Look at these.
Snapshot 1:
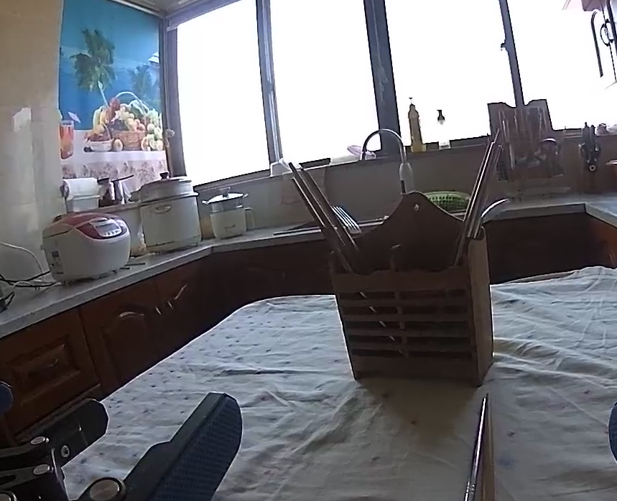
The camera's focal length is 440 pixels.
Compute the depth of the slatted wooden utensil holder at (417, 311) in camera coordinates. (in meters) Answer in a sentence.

That's 0.38 m.

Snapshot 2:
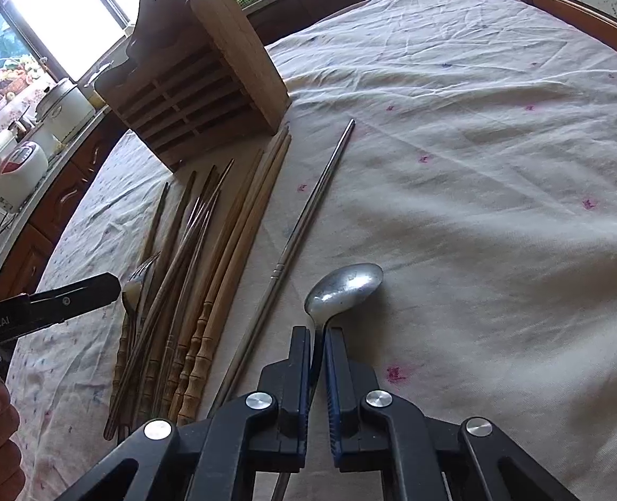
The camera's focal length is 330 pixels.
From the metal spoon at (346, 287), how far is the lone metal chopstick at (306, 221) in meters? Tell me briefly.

Straight line: 0.06 m.

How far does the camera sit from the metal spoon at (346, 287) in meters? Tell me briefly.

Roughly 0.12 m.

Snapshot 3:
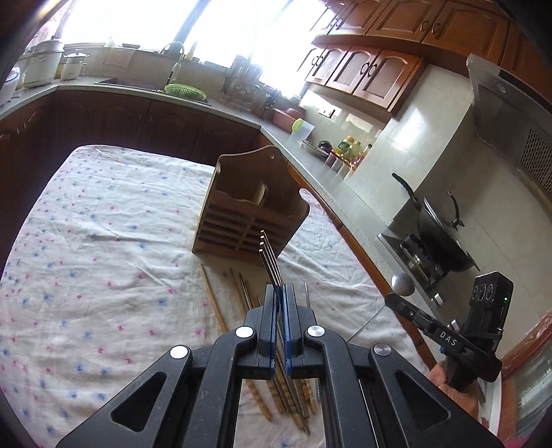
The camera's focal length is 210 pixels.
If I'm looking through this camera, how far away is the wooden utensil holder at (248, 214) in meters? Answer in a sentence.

The depth is 0.31 m.

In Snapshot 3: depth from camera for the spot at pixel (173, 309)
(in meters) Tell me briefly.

Roughly 0.22 m.

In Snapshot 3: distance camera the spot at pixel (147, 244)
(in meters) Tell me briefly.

Somewhere near 0.27 m.

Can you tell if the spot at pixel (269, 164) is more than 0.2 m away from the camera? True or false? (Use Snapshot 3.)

True

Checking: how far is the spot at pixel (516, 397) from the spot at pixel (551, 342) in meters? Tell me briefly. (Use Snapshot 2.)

Roughly 0.02 m in a straight line.

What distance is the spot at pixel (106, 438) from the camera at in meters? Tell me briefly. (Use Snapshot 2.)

Close to 0.15 m.

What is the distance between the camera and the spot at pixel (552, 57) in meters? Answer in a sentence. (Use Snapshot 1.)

I'd estimate 1.78 m.

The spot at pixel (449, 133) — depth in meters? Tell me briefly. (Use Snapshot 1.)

1.99 m.

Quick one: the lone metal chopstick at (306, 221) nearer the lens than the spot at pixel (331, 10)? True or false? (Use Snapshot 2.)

True

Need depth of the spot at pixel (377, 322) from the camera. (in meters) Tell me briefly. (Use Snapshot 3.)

Somewhere near 0.40 m.

